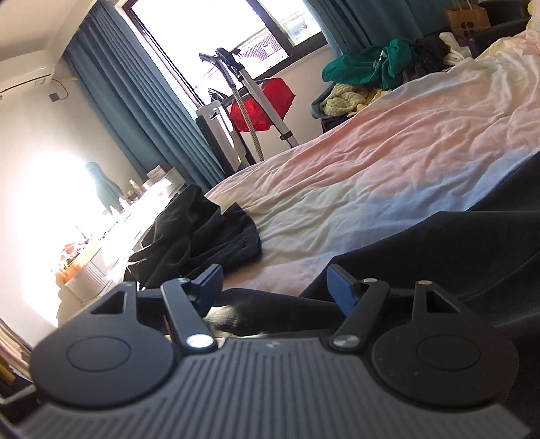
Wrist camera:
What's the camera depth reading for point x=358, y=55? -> 1.25 meters
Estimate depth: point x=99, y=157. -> 1.74 meters
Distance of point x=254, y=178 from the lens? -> 0.65 meters
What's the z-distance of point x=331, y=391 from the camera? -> 0.04 meters
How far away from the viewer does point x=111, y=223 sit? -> 1.56 meters
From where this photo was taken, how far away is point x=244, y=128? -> 1.43 meters
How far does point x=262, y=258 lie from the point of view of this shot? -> 0.39 meters
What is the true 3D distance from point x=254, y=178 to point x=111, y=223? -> 1.48 meters
